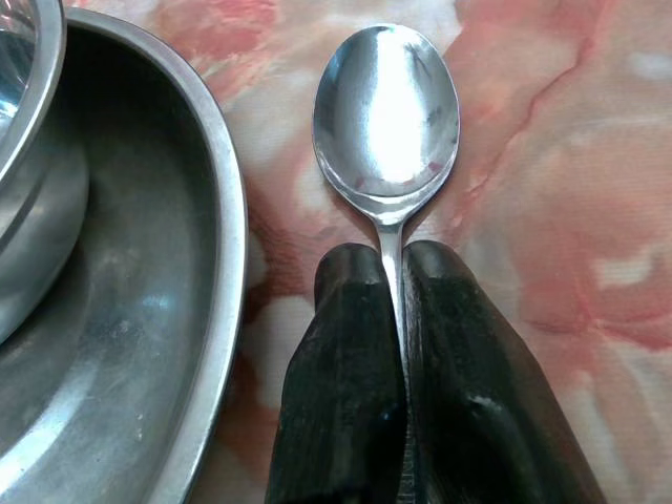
Prompt: Estimate the distance between the camera and the steel spoon at (385, 112). Report lengths in centimetres.
Response: 12.5

Prompt: Depth reading at pixel (612, 408) in centimetres?
Response: 8.9

Prompt: pixel (478, 19) further from lens than pixel (126, 331)
True or false?
Response: true

